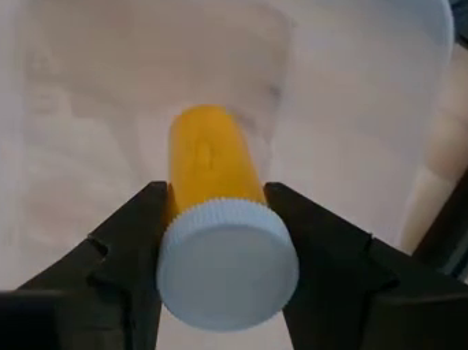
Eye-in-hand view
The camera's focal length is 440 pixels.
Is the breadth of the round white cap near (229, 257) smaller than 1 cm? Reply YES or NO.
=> NO
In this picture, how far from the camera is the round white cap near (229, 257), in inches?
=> It's 3 in away.
